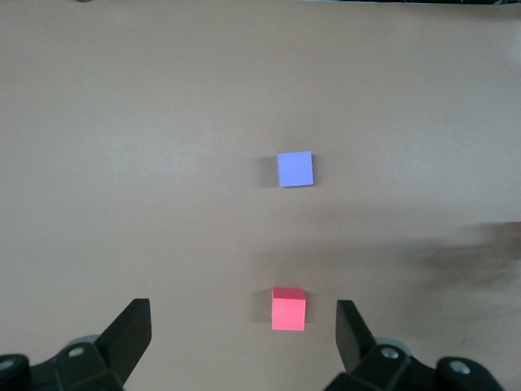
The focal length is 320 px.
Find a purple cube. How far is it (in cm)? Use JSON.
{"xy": [295, 169], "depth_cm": 57.8}
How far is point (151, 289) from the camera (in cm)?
65.3
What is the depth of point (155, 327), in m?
0.659
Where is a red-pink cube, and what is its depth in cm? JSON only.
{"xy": [288, 308], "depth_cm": 59.8}
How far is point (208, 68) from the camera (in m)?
0.620
